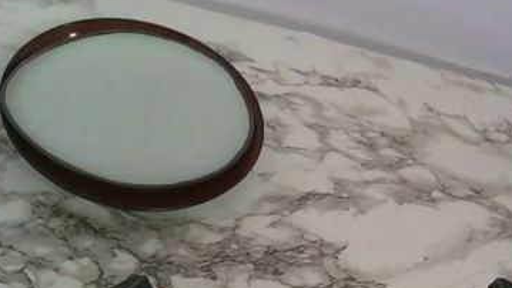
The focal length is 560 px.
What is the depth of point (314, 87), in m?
0.58
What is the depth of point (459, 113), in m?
0.66
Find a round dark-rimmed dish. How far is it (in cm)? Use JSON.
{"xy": [131, 196], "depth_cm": 40.2}
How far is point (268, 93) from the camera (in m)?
0.56
